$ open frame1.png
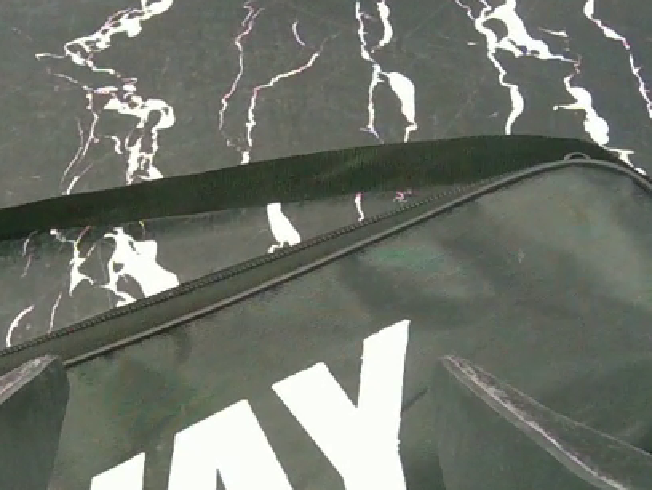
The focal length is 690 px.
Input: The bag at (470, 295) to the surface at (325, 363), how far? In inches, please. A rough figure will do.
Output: 2
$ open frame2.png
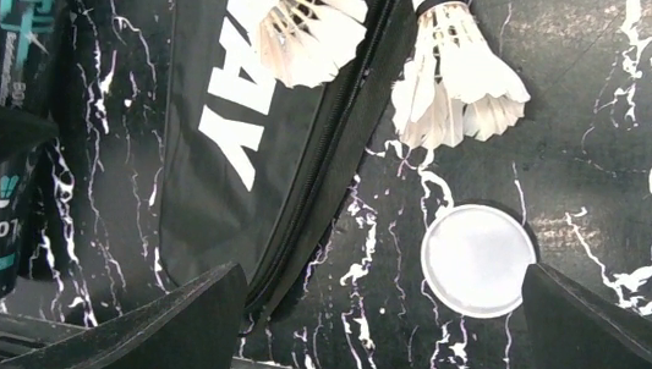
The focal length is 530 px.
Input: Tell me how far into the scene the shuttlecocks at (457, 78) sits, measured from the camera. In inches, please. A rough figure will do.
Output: 9
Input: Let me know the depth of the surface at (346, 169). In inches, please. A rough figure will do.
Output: 13
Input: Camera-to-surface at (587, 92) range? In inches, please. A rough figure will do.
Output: 10
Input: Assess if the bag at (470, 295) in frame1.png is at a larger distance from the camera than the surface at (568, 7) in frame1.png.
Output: no
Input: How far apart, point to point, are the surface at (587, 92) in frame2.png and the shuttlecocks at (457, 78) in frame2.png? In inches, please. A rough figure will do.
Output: 3
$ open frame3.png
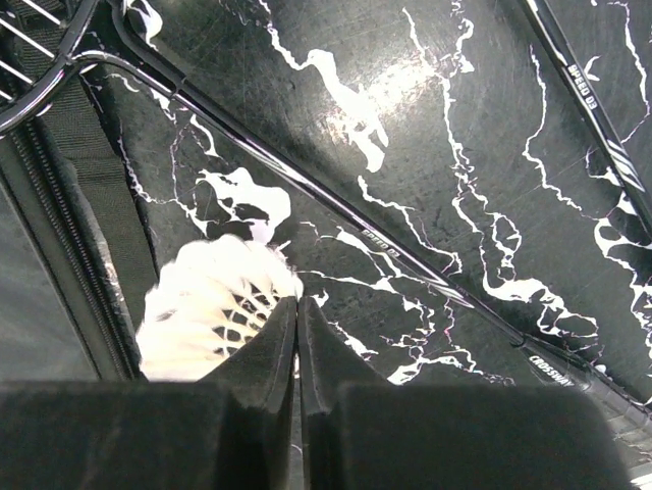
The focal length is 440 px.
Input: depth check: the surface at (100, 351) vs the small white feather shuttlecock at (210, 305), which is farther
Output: surface at (100, 351)
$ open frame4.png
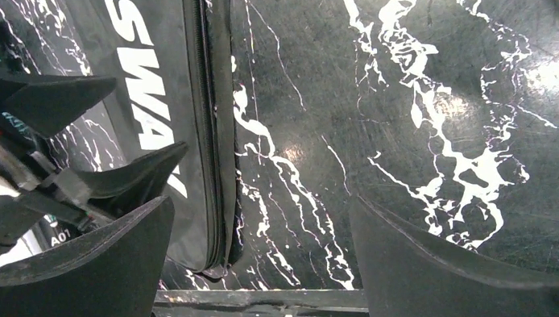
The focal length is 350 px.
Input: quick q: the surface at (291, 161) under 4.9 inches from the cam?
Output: no
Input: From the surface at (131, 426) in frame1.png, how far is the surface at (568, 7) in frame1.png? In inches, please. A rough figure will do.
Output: 10
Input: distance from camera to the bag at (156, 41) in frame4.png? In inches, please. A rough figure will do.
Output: 12
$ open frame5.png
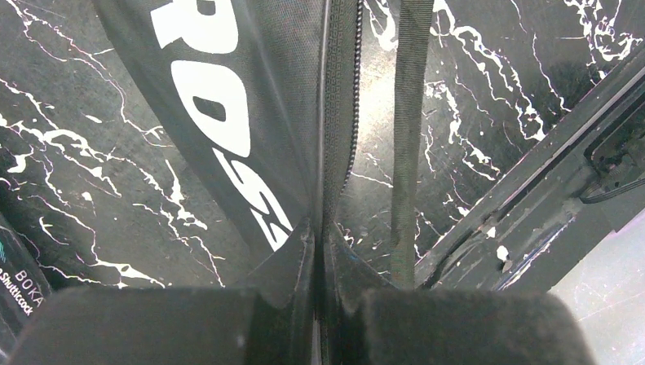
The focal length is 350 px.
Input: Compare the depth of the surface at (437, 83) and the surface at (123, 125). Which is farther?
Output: surface at (437, 83)
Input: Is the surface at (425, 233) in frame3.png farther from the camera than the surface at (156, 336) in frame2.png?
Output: yes
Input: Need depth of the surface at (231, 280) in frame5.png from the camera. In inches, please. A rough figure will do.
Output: 12
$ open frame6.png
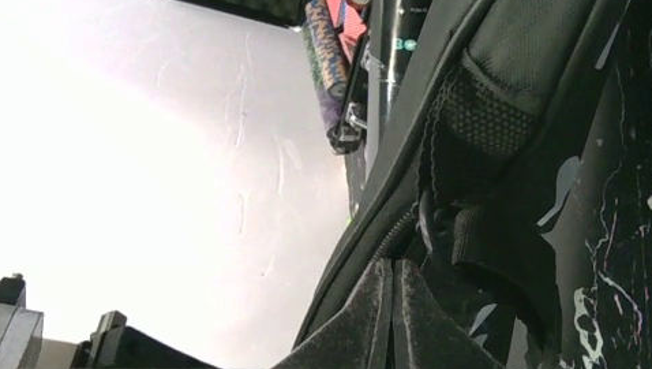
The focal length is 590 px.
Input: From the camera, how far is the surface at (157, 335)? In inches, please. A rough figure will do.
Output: 34
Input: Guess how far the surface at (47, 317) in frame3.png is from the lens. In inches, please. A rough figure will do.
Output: 8
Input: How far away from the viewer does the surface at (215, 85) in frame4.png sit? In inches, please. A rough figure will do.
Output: 12
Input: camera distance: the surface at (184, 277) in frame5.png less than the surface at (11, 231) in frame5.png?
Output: no
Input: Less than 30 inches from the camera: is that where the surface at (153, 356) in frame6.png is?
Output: yes
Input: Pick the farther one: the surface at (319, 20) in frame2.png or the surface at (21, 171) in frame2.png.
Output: surface at (21, 171) in frame2.png
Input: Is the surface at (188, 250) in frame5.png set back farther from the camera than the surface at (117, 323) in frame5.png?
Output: yes
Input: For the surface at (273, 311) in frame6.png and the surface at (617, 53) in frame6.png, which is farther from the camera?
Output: surface at (273, 311) in frame6.png
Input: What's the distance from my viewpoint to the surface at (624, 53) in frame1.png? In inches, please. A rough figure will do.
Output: 12
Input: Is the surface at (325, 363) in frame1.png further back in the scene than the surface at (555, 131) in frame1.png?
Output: no
